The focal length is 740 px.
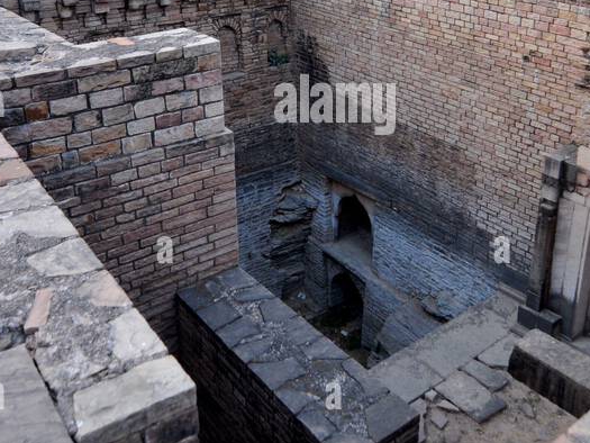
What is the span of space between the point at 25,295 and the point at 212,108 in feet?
8.86

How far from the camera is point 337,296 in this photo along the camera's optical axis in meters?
13.3

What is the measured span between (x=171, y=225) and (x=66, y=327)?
8.94ft

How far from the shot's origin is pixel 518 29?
825 cm

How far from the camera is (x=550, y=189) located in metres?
8.33

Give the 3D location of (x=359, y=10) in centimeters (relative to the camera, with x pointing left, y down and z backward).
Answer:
(-95, -308, -1052)

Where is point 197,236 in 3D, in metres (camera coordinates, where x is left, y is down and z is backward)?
(0.73, 0.10, -5.73)

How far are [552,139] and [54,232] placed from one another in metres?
6.40

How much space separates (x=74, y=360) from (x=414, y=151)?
8.08 m

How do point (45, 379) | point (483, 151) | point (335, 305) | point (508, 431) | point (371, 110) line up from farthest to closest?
point (335, 305)
point (371, 110)
point (483, 151)
point (508, 431)
point (45, 379)

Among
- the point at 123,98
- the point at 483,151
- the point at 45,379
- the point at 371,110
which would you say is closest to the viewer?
the point at 45,379

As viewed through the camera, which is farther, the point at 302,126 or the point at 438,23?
the point at 302,126

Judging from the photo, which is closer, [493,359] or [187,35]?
[187,35]

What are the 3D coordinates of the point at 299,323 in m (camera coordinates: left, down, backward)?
(-0.04, 0.71, -5.34)

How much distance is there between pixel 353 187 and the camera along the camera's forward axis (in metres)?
11.7

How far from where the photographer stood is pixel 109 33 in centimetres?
1076

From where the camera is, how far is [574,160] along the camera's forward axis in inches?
318

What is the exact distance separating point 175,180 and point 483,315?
16.9ft

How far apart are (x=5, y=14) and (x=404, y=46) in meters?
5.36

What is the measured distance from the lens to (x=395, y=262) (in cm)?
1133

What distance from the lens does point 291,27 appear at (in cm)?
1202

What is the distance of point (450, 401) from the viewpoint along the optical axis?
24.8 ft

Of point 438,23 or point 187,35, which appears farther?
point 438,23
